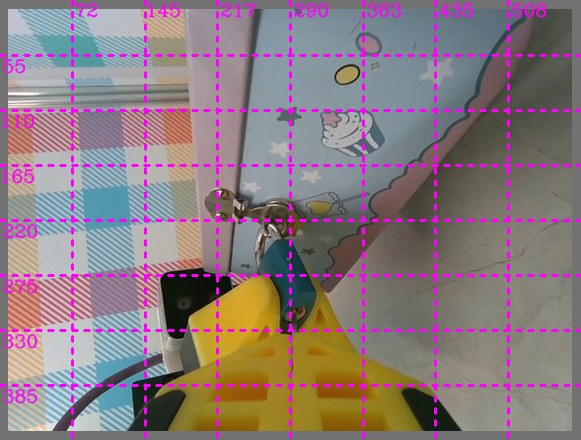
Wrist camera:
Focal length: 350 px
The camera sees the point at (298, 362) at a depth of 74 mm.
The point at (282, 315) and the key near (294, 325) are 6 mm apart.
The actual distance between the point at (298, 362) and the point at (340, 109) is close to 66 mm.
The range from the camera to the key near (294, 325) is 111 mm.
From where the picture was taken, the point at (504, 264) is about 142 mm away.
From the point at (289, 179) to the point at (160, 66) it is 708 mm.
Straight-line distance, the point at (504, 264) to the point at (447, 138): 74 mm.
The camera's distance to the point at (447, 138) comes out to 99 mm.
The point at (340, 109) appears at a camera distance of 96 mm.
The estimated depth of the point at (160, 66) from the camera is 705 mm.
